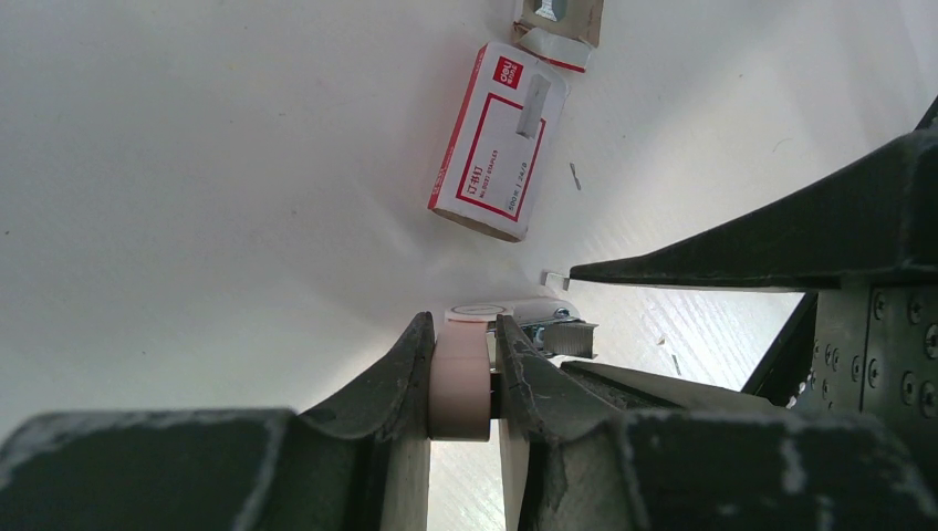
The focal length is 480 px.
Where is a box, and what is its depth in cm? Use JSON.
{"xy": [483, 196], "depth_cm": 17.5}
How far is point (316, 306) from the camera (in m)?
0.166
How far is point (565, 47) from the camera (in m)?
0.199
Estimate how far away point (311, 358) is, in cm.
16.6
